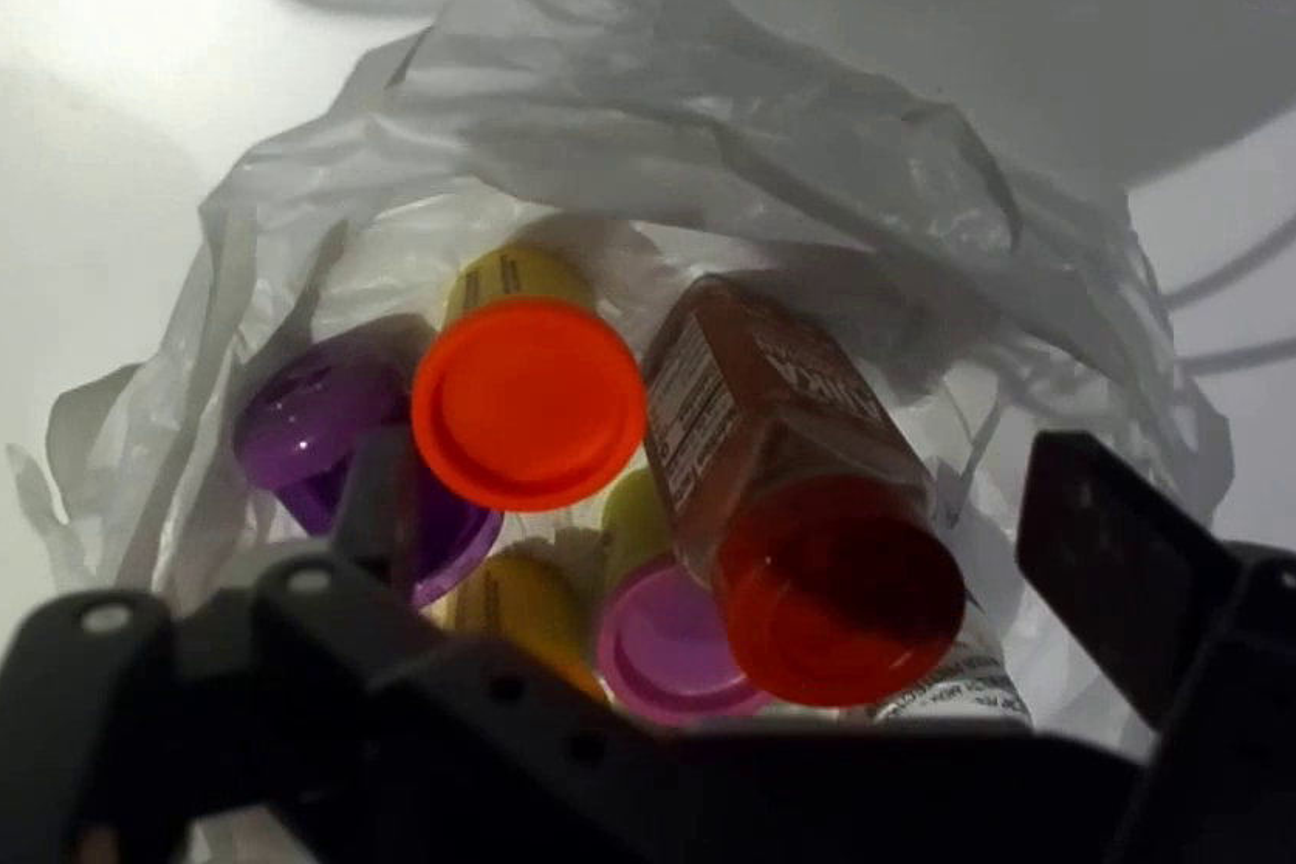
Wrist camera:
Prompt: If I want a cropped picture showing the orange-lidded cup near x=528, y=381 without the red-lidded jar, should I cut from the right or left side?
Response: right

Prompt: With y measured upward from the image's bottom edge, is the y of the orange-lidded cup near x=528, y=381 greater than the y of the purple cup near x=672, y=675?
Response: yes

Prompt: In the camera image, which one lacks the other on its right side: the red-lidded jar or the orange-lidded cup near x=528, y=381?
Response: the red-lidded jar

